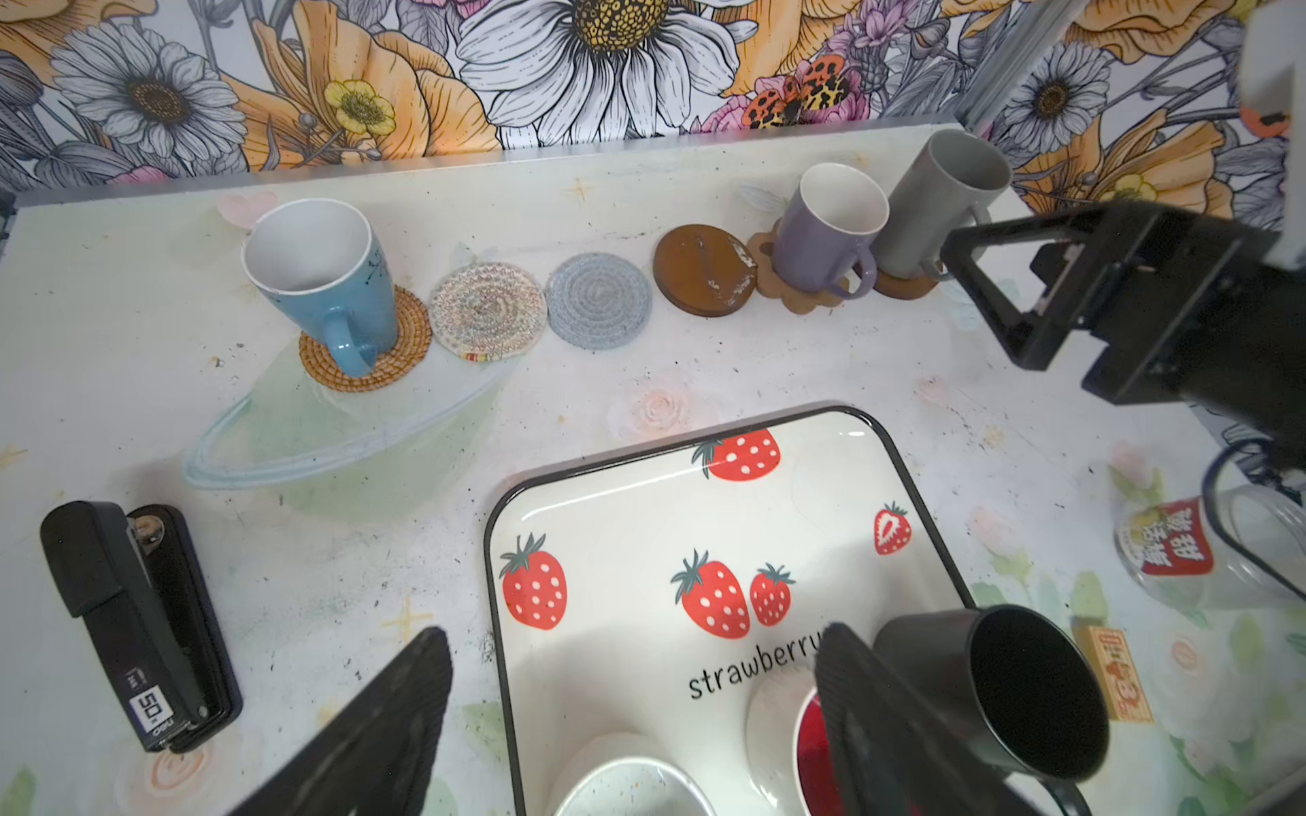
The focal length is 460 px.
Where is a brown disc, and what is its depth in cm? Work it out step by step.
Position in the image: (705, 267)
Endpoints: (657, 247), (750, 294)
Size in pixels = √((750 - 657)² + (294 - 247)²) = 104 px
True size ≈ 10.8 cm
Distance = focal length × true size / size in pixels = 460 × 10.8 / 104 = 47.8 cm
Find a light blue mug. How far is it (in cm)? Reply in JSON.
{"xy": [310, 256], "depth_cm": 35.4}
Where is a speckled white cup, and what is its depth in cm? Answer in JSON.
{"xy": [641, 786], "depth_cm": 29.1}
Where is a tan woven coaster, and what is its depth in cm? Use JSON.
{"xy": [405, 355], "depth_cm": 40.6}
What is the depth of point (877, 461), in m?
0.41
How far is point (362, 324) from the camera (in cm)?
34.6
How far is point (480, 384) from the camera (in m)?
0.41
